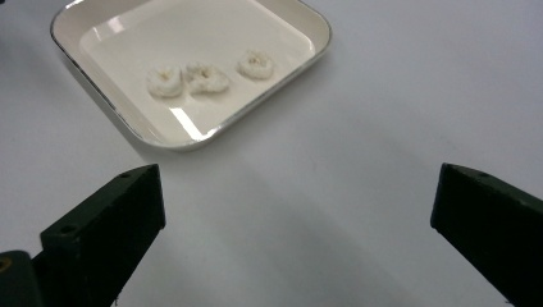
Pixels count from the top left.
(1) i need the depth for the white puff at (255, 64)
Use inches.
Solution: 7.3in
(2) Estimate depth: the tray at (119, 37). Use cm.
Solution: 20.3cm
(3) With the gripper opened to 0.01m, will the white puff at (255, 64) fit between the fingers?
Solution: no
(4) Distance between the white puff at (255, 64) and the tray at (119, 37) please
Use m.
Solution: 0.105m
